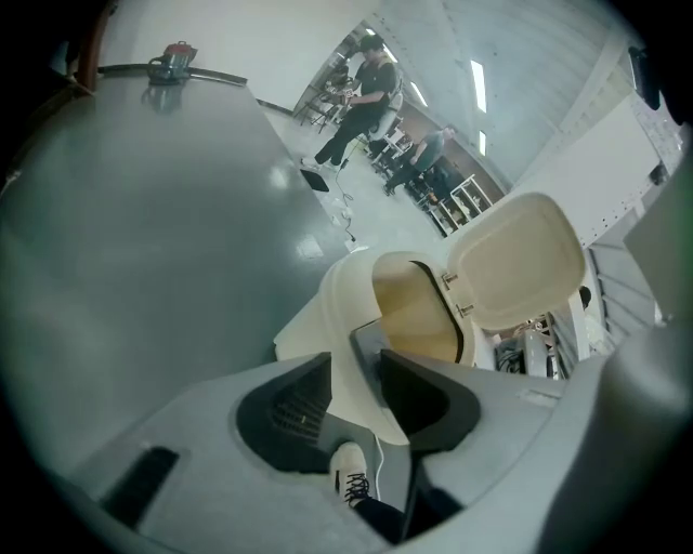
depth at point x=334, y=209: 149.3 cm
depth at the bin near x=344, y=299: 13.4 cm
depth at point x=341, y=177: 202.9 cm
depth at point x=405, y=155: 317.4 cm
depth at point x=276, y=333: 43.0 cm
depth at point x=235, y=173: 58.6 cm
